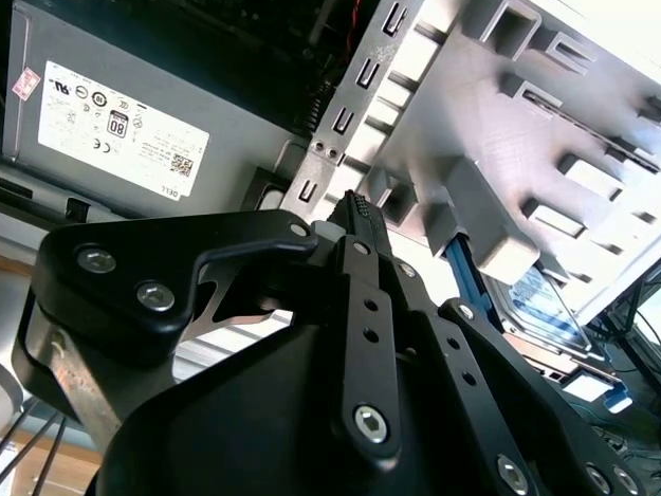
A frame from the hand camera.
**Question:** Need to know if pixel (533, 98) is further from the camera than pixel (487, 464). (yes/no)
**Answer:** yes

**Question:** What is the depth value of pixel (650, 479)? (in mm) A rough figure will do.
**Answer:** 2067 mm

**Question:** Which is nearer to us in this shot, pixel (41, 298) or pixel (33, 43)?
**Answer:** pixel (41, 298)

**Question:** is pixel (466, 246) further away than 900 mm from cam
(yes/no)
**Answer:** no

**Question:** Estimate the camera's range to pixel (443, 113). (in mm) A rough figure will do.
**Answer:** 341 mm

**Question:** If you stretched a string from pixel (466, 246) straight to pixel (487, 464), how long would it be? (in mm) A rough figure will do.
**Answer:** 299 mm

